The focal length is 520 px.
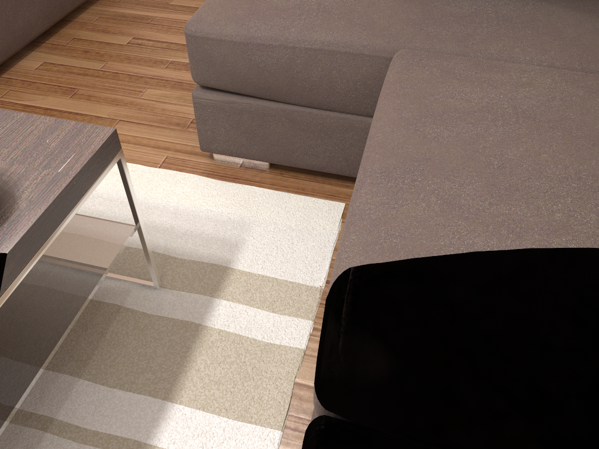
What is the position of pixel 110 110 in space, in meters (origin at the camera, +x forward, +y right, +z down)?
(2.17, -0.79, -0.48)

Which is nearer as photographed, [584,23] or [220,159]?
[584,23]

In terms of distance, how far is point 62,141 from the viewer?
108 cm

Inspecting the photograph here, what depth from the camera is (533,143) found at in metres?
1.06

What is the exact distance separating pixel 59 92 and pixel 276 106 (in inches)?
45.5

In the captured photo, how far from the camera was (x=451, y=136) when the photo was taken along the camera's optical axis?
1.09m

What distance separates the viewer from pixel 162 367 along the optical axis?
133 centimetres

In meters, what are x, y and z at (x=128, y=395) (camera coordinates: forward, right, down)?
(1.28, -0.42, 0.42)

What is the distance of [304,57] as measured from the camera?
4.97 feet

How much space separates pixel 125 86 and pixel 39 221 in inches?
60.2

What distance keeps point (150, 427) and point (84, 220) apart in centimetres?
54

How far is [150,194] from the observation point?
1787mm

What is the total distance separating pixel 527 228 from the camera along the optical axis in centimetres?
90

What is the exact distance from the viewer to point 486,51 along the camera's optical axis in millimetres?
1407

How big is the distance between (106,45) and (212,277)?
1.63m

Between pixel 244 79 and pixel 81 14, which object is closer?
pixel 244 79

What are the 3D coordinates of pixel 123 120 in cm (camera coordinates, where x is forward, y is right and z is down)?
(212, -72, -43)

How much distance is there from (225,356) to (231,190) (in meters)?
0.65

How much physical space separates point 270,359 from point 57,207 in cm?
66

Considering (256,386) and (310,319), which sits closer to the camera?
(256,386)

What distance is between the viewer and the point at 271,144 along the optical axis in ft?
5.84

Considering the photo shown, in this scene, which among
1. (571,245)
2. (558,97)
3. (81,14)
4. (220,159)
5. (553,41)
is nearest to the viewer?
(571,245)

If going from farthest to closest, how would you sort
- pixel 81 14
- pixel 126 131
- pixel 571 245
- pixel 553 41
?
pixel 81 14 > pixel 126 131 > pixel 553 41 > pixel 571 245
